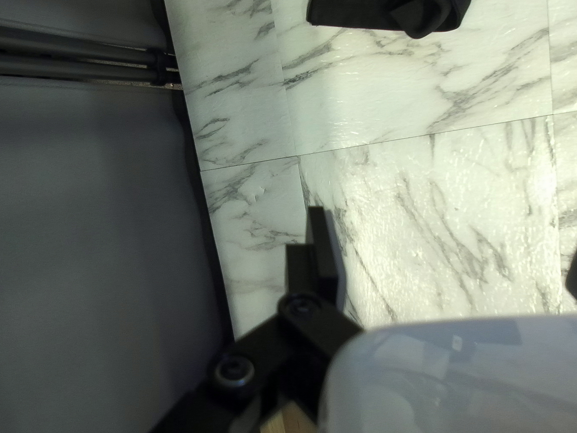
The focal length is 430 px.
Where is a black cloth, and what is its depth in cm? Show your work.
Pixel: (419, 17)
Endpoints: (307, 19), (462, 19)
Apparent size = 462 - 307 = 155 px
True size ≈ 18.2 cm
Depth = focal length · true size / apparent size = 430 · 18.2 / 155 = 50.5 cm
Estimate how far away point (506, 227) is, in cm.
53.6
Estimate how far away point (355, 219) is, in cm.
59.8
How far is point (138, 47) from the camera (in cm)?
58.5
